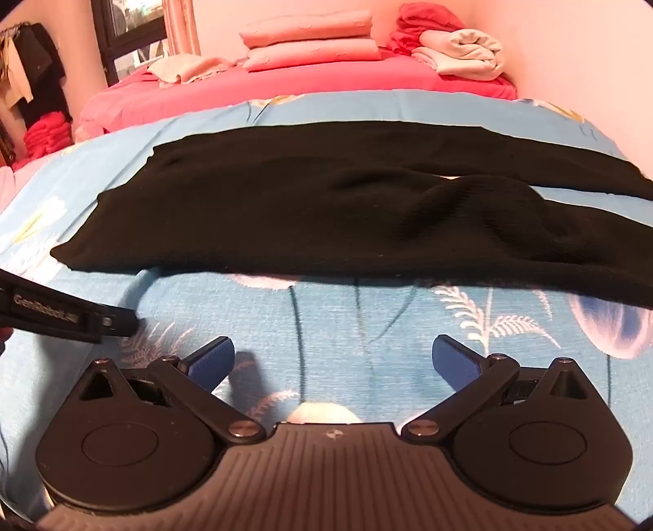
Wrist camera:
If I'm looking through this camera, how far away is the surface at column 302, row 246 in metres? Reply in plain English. The surface at column 302, row 246 appears at a camera distance of 0.187 m.
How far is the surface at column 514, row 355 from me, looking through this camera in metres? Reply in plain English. From the viewpoint of this photo, the surface at column 514, row 355 is 0.128 m away.
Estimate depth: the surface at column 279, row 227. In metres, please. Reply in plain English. The picture puts the surface at column 279, row 227 at a depth of 0.198 m.
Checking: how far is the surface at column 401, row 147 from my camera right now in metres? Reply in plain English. Relative to the camera, the surface at column 401, row 147 sits at a depth of 0.268 m.
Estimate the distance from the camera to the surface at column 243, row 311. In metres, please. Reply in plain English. Looking through the camera, the surface at column 243, row 311 is about 0.173 m away.
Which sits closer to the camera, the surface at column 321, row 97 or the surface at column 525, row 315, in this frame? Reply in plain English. For the surface at column 321, row 97 versus the surface at column 525, row 315, closer to the camera is the surface at column 525, row 315.
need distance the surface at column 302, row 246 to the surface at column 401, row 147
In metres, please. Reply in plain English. The direct distance between the surface at column 302, row 246 and the surface at column 401, row 147 works out to 0.153 m.
